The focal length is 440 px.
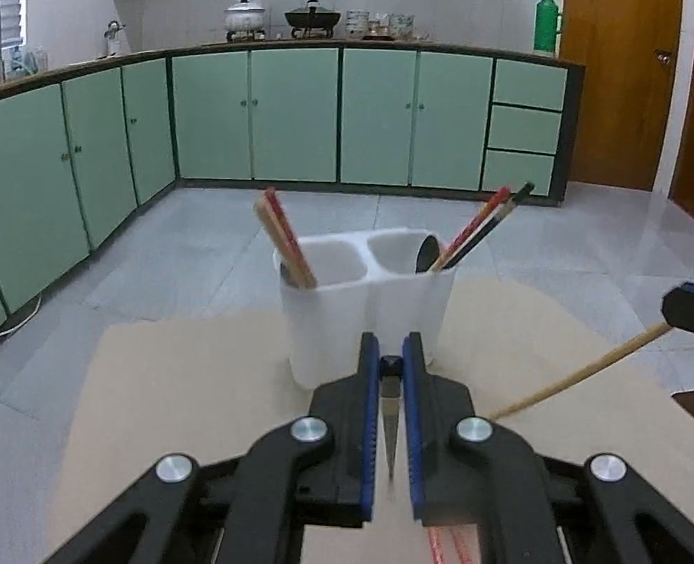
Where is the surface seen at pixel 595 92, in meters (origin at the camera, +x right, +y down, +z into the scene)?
(1.565, -1.190, 2.224)

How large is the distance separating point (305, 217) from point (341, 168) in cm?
39.6

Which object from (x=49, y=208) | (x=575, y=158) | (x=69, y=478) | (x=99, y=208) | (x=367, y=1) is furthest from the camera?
(x=575, y=158)

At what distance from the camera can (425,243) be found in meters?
0.397

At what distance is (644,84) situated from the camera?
6.968 ft

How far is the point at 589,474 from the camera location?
0.213 ft

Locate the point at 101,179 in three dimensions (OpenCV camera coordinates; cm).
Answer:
(-106.7, -41.1, 161.5)

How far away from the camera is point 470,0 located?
207.8 centimetres

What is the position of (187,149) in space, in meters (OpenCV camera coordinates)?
(-0.917, -0.730, 2.261)

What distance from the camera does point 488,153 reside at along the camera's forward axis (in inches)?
79.95

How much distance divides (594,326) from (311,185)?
1578mm

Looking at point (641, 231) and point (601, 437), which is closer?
point (601, 437)

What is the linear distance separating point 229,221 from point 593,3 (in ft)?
8.128

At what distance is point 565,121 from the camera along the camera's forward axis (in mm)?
1866

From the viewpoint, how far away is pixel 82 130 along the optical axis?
1.424 m

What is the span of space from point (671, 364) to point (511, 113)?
140.0 centimetres

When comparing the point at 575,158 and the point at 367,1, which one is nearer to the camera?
the point at 367,1

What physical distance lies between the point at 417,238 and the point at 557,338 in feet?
0.694

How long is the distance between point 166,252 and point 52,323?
0.593 metres

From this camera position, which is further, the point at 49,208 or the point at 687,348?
the point at 49,208

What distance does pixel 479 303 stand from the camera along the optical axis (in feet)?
1.701

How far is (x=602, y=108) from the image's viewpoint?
2269 millimetres

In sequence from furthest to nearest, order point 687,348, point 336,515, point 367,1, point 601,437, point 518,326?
point 367,1, point 687,348, point 518,326, point 601,437, point 336,515
